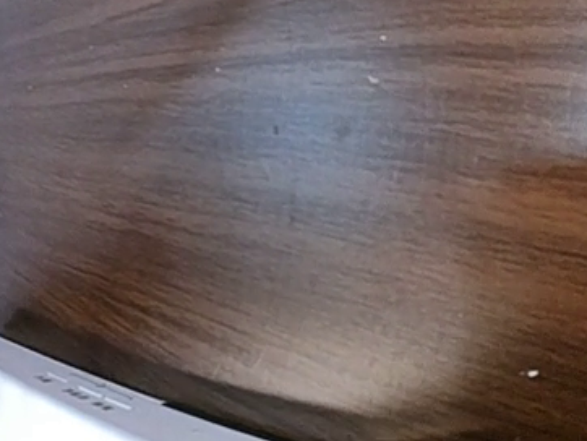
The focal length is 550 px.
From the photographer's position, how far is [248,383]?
115 mm

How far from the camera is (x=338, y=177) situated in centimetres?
10.6

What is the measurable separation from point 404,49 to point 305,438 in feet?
0.26

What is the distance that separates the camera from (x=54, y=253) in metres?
0.16

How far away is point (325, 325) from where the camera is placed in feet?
0.35

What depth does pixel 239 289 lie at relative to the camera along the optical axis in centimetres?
11.8

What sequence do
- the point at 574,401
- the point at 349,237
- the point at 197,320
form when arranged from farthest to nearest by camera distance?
1. the point at 197,320
2. the point at 349,237
3. the point at 574,401

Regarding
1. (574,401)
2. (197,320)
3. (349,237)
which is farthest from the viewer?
(197,320)

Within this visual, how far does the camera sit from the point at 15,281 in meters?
0.17

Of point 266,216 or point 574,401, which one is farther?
point 266,216

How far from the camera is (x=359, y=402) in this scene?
101mm

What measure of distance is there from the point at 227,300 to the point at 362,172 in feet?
0.14

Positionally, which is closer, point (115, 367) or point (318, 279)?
point (318, 279)

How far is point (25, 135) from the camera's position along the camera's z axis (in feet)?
0.57

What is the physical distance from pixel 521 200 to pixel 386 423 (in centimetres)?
4.7

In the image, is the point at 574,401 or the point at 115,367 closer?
the point at 574,401

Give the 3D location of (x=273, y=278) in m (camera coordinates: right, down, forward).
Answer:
(-0.004, 0.012, 0.113)

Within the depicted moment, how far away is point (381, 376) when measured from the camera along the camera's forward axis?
9.8cm

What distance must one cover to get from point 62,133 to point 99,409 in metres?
0.09

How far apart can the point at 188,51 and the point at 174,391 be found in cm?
8.4

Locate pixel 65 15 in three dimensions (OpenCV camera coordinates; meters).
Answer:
(-0.075, -0.069, 0.163)

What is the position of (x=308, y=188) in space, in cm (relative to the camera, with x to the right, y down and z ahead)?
(0.3, -0.6, 10.9)
